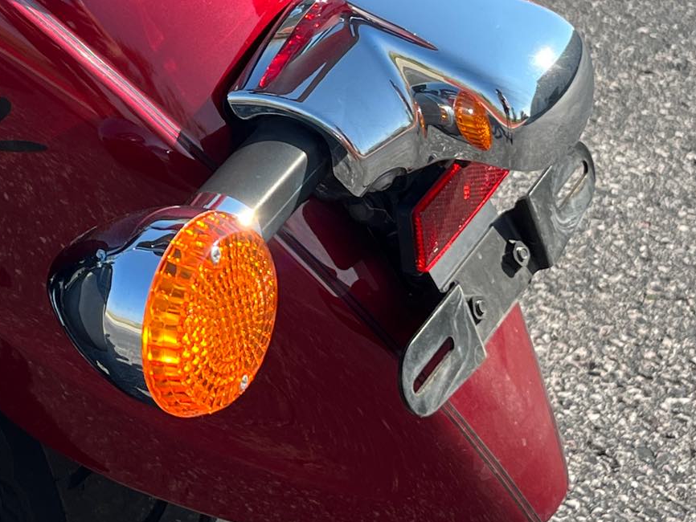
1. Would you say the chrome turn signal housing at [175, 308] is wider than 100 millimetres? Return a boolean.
false
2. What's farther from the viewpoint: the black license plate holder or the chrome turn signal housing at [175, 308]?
the black license plate holder
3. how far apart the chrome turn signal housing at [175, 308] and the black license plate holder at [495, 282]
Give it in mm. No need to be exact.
approx. 204 millimetres
